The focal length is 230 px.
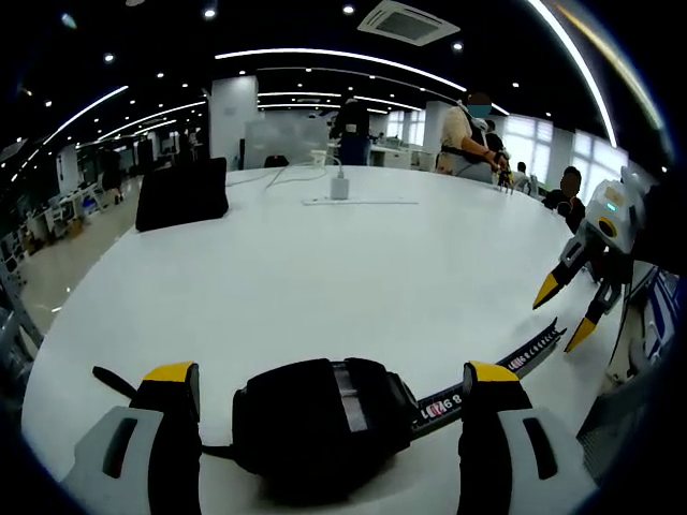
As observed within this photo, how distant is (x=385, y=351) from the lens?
0.184 meters

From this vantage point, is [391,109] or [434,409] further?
[391,109]

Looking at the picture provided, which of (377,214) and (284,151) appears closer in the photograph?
(377,214)

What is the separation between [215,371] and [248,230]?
278 millimetres

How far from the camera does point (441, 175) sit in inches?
47.98

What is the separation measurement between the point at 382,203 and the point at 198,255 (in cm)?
43.6

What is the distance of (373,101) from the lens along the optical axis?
17.118ft

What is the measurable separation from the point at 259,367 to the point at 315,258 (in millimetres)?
177

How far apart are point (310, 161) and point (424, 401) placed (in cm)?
120.6

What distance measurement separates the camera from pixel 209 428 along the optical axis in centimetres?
10.8

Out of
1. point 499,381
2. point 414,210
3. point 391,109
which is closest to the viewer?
point 499,381

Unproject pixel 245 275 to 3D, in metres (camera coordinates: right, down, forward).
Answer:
(-0.115, 0.016, 0.266)

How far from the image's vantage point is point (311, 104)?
5244 mm

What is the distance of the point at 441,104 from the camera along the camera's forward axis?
4801 millimetres

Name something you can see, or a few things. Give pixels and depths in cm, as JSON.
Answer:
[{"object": "black tape measure", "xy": [322, 425], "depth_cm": 6.0}]

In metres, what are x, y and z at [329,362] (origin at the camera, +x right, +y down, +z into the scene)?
(-0.004, 0.038, 0.082)

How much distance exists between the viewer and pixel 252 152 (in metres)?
1.063

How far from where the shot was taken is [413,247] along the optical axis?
1.170 feet
